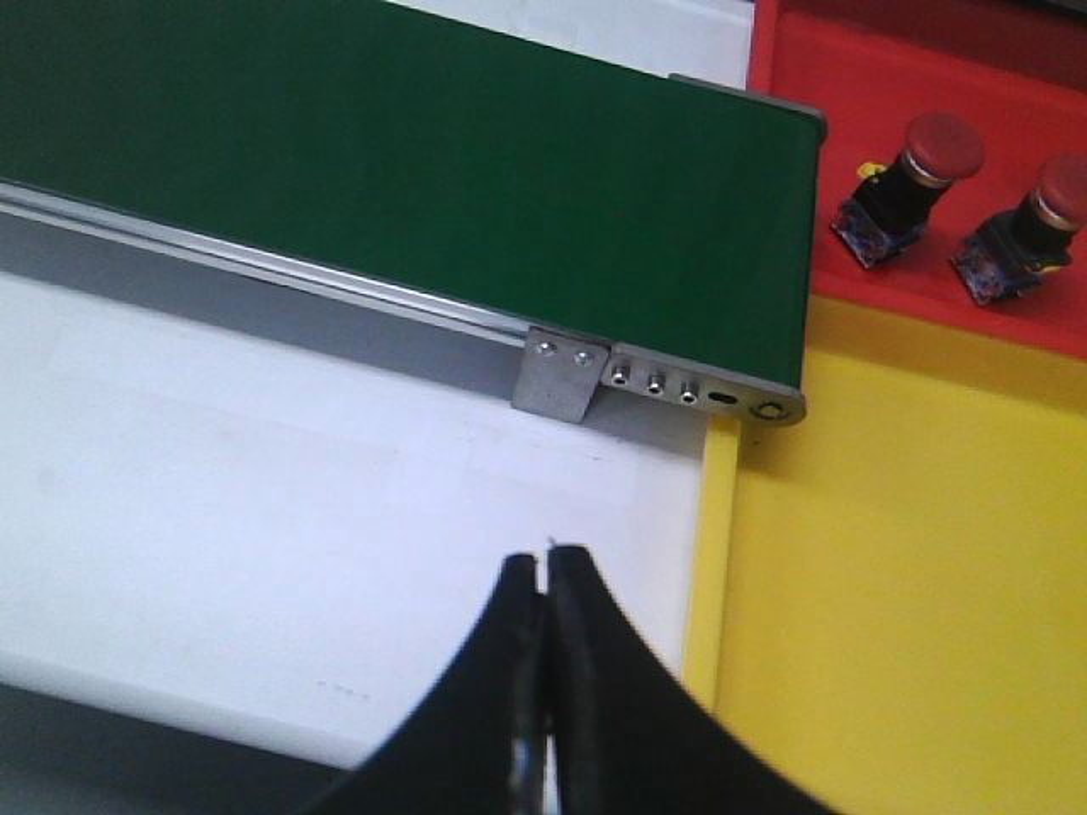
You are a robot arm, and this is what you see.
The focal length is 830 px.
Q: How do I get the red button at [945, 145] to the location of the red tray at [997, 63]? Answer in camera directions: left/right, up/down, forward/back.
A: Right 0.105 metres; up 0.094 metres; forward 0.148 metres.
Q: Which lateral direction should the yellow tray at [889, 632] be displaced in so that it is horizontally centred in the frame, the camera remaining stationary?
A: Left.
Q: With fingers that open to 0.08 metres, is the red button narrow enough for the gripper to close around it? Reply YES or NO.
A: YES.
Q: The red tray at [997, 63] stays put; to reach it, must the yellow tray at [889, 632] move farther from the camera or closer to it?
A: Farther.
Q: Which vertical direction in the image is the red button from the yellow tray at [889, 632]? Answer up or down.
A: Up.
